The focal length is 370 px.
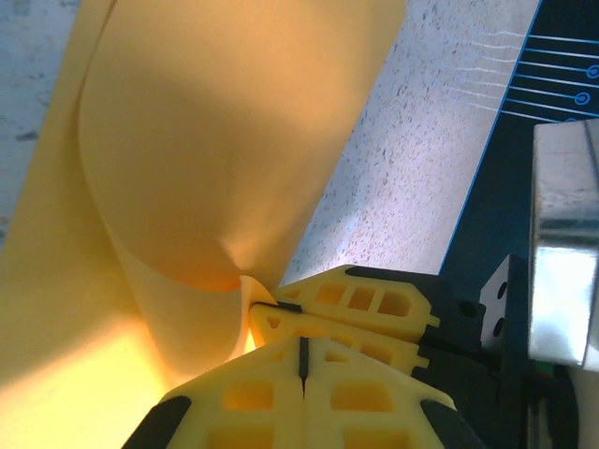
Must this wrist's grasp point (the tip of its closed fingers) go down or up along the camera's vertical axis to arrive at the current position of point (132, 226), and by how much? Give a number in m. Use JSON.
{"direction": "up", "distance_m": 0.034}

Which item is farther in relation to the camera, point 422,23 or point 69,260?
point 422,23

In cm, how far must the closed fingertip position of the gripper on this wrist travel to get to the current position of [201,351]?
4.4

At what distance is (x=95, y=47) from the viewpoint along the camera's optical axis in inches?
2.52

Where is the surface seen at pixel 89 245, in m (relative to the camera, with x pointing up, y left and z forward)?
(-0.005, 0.045, 0.077)

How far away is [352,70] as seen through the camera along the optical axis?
0.135 meters

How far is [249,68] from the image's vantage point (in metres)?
0.095

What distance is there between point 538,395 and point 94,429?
0.392ft

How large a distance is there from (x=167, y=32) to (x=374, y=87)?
4.30 inches

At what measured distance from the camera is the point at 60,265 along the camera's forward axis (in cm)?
7.3

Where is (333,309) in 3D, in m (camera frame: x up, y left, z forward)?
(-0.029, -0.012, 0.125)

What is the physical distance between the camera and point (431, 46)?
20.1 centimetres

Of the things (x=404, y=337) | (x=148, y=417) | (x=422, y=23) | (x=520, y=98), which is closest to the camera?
(x=148, y=417)

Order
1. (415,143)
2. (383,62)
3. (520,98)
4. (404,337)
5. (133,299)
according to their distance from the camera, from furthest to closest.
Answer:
(520,98), (415,143), (383,62), (404,337), (133,299)

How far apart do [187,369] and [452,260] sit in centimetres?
59.7

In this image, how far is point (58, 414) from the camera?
0.085m

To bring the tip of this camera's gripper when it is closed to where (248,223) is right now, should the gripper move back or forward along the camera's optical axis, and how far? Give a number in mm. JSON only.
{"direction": "forward", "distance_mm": 28}

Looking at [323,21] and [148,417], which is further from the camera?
[323,21]

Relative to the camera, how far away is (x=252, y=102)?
0.332ft

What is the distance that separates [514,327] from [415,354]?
0.102ft

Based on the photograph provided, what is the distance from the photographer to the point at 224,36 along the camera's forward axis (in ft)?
0.277

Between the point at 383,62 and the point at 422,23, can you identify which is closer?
the point at 383,62

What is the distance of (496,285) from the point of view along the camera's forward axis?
5.07 inches

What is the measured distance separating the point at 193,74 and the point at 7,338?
0.066 m

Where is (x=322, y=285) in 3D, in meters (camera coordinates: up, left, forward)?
(-0.023, -0.009, 0.136)

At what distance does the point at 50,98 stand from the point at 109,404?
0.079 m

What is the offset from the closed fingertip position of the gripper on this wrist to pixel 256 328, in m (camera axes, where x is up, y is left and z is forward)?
(-0.002, 0.016, 0.034)
